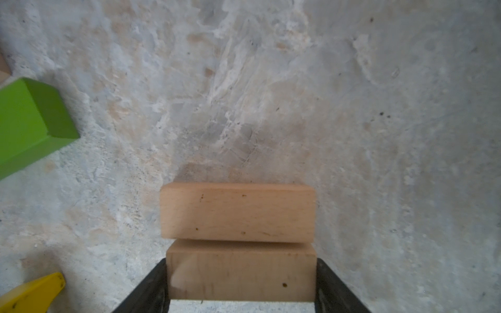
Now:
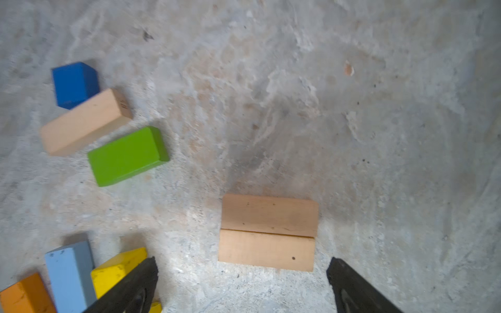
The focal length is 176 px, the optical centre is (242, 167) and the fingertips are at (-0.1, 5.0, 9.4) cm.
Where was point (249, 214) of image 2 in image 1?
[206, 213]
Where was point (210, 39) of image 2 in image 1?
out of view
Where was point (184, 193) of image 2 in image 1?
[109, 187]
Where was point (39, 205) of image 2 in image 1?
out of view
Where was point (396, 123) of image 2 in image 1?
[432, 50]
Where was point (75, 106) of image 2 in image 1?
out of view
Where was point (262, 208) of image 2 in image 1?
[225, 203]
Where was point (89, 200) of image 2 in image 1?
out of view
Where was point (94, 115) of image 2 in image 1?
out of view
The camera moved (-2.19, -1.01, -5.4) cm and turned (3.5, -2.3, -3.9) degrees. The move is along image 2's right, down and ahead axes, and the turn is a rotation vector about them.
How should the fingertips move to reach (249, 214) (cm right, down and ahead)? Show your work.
Same point in image 1: (206, 213)
Lens distortion: small
Corrected for the turn = (206, 213) rotated by (-3.5, 2.3, 3.9) degrees = (209, 222)
Parallax in x = 209 - 249 = -40 px
Pixels from centre = 209 - 242 = -33 px
Depth = (focal length × move right - pixels from centre × move ahead) / parallax = (176 × (-2.19) - (-33) × (-5.4)) / (-40) = (-385.44 - 178.2) / (-40) = -563.64 / (-40) = 14.1 cm
Right of the camera ≈ 0.6 cm
Down from the camera ≈ 3.5 cm
Offset = (right, down, depth) - fingertips = (0.6, 3.5, 14.1) - (-0.1, 5.0, 9.4) = (0.7, -1.5, 4.7) cm
Between the fingers? no
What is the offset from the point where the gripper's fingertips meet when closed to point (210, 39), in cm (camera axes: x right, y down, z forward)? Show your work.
Same point in image 1: out of view, so can't triangulate
Estimated depth ≈ 15.3 cm
Right of the camera ≈ -2.7 cm
Down from the camera ≈ -10.5 cm
Offset = (right, down, depth) - fingertips = (-2.7, -10.5, 15.3) - (-0.1, 5.0, 9.4) = (-2.6, -15.5, 5.9) cm
Between the fingers? no
